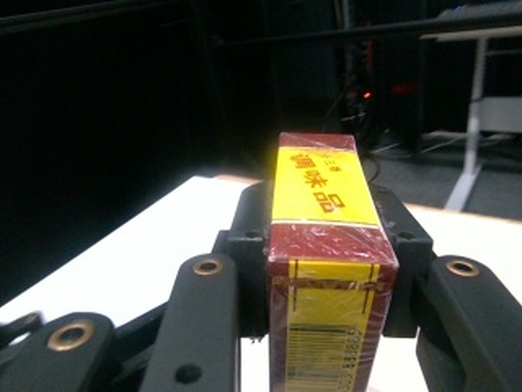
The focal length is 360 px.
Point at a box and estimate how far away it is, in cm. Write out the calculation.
Pixel: (328, 270)
Edge pixels: (268, 262), (397, 262)
Size in the image = 397 - 268 = 129 px
True size ≈ 2.3 cm
Depth = focal length · true size / size in the image = 360 · 2.3 / 129 = 6.4 cm
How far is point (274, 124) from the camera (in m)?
1.608
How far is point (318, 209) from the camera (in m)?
0.075
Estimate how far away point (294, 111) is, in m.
1.663
